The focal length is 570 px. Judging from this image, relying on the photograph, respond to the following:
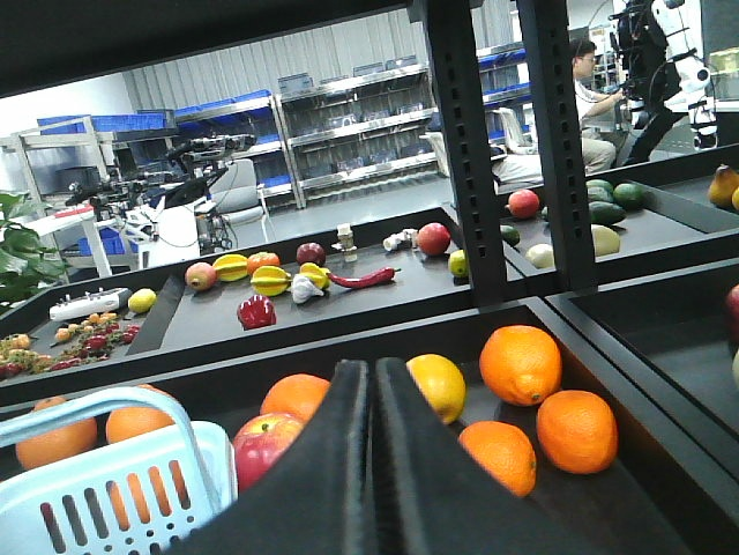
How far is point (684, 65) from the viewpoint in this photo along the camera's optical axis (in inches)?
86.84

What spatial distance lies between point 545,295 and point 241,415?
493 millimetres

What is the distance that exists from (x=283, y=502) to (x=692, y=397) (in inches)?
26.19

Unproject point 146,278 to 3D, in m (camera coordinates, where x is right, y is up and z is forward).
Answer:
(-0.609, -0.046, 1.594)

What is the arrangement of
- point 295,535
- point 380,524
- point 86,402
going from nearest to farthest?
point 295,535
point 380,524
point 86,402

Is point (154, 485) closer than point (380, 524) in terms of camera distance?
No

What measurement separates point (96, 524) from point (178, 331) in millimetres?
792

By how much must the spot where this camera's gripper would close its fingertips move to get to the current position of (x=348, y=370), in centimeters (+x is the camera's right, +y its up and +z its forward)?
(-0.4, 0.9, -0.9)

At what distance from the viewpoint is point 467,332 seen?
0.810 meters

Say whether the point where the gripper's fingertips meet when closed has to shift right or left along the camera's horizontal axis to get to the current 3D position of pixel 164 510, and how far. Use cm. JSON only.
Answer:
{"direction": "left", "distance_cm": 16.8}

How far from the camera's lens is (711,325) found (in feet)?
2.501

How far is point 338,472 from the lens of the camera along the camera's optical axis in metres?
0.076

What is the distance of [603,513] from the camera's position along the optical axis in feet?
1.622

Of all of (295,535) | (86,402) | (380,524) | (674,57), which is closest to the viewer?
(295,535)

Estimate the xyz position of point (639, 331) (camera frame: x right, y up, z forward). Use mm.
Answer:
(374, -96, 791)

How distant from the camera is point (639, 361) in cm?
60.1

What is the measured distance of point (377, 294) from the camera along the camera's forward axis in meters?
1.188

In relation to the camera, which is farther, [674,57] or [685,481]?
[674,57]

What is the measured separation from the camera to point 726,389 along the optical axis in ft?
2.045

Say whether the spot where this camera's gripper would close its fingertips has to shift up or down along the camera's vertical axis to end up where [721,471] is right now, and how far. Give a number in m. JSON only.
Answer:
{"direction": "down", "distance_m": 0.121}

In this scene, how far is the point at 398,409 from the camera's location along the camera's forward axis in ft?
0.310

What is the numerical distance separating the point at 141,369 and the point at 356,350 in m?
0.368

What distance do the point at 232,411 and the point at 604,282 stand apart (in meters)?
0.594

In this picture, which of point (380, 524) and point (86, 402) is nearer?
point (380, 524)

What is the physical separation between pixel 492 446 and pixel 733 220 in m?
0.841

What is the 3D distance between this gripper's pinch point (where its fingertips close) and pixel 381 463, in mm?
22

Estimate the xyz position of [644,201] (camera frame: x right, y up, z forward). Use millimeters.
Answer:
(679, 146, 1405)
